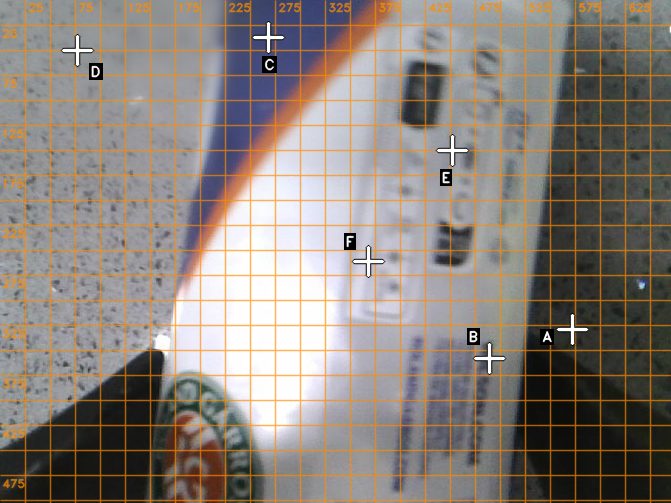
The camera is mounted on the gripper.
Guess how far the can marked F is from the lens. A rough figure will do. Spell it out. seventy-five millimetres
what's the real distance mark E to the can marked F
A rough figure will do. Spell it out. twenty-one millimetres
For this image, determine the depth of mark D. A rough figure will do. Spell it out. one hundred seventy-three millimetres
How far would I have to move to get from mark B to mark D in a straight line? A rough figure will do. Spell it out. one hundred sixty-four millimetres
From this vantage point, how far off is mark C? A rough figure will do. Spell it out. seventy-eight millimetres
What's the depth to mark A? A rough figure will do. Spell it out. one hundred thirty-nine millimetres
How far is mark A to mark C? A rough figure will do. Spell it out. one hundred eleven millimetres
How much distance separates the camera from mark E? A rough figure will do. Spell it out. seventy-seven millimetres
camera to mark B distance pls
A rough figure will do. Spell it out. eighty-one millimetres
